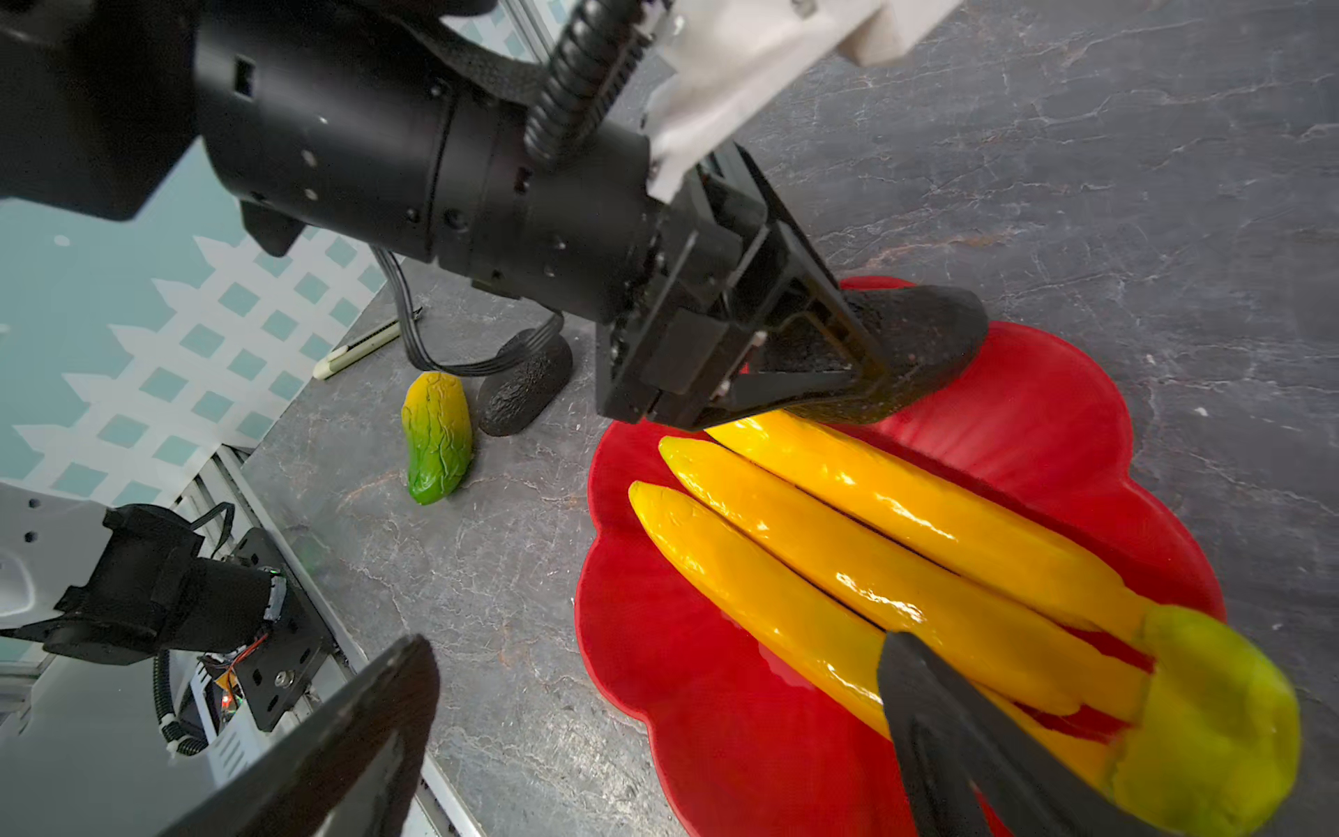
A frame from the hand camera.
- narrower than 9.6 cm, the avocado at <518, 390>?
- yes
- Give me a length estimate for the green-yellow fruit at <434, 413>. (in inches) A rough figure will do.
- ~4 in
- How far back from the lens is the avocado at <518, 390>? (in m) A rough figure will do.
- ~0.36 m
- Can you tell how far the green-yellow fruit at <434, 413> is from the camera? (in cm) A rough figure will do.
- ~38 cm
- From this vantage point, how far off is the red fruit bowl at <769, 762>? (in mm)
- ~196 mm
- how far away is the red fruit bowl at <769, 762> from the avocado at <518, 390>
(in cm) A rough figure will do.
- ~27 cm
